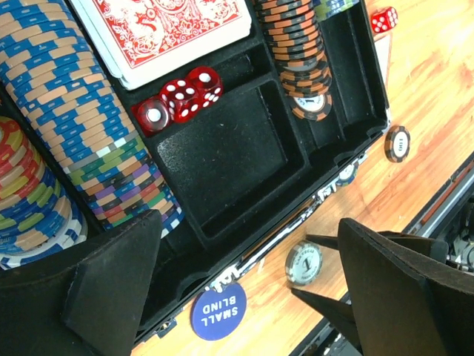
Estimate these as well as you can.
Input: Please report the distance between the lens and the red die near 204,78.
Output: 19 cm from the camera.
